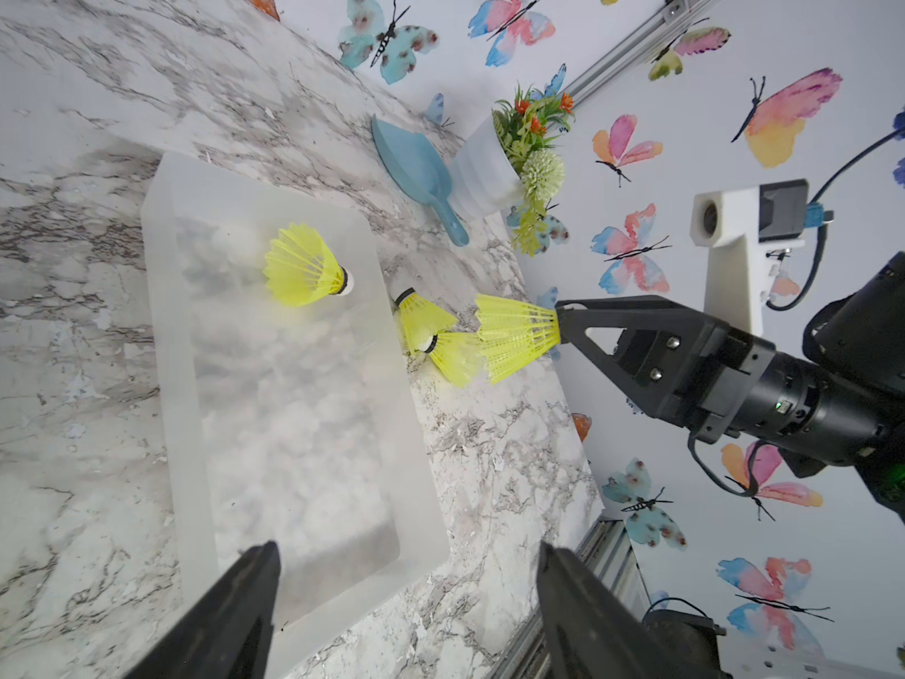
How far forward is the neon yellow shuttlecock located at (304, 272), measured from the fingertips along where the gripper points? Give it in inches.
=> I'd say 9.3in.
Give the horizontal offset in the image from the fingertips to the neon yellow shuttlecock located at (304, 272). Give it in inches.
=> 3.2in to the left or so.
